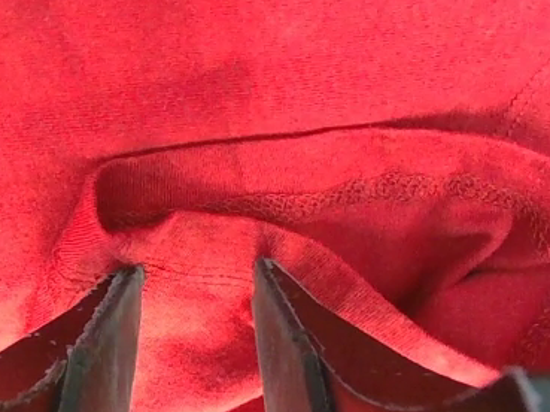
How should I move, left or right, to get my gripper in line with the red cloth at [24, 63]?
Left.

